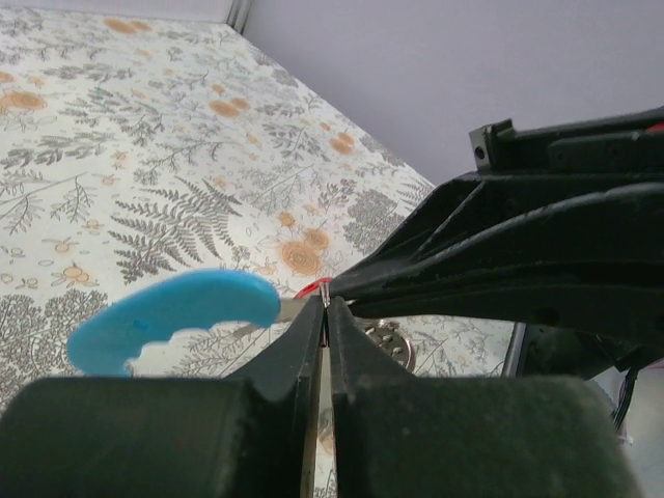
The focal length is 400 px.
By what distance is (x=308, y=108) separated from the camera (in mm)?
670

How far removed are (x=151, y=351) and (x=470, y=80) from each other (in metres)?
0.624

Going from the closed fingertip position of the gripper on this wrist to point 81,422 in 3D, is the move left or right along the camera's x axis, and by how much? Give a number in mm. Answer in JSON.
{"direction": "left", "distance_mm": 16}

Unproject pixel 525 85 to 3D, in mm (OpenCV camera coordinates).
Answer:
(297, -262, 622)

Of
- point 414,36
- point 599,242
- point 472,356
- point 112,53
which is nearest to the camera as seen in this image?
point 599,242

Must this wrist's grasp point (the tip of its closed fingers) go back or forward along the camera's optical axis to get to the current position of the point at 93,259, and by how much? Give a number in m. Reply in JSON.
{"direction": "forward", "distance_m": 0.148}

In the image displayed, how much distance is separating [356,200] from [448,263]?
0.402m

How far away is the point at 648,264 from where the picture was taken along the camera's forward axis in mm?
108

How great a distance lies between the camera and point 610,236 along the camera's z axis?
11.0 centimetres

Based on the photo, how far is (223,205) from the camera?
404 millimetres

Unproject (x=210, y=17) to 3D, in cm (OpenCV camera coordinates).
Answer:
(-23.6, -44.9, 75.7)

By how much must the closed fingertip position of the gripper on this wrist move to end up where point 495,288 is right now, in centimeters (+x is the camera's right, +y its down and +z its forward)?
(5.7, -0.7, -1.5)

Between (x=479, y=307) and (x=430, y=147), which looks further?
(x=430, y=147)

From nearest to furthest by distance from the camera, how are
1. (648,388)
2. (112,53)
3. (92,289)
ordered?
(92,289), (112,53), (648,388)

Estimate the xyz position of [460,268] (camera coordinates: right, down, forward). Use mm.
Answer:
(43, 5, 137)

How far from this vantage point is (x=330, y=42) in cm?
74.2

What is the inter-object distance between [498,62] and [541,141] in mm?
568

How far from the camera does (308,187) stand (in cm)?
50.3

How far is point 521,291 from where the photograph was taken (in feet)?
0.428

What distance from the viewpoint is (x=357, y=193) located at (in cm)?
54.7

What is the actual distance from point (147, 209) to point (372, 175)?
345mm

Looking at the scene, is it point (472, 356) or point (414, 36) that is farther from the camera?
point (414, 36)

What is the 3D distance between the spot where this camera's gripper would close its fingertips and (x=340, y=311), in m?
0.024

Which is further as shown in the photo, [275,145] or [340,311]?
[275,145]

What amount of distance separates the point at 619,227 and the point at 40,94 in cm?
48.7

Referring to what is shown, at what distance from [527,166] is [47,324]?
0.285 meters

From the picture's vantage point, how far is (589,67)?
0.575m
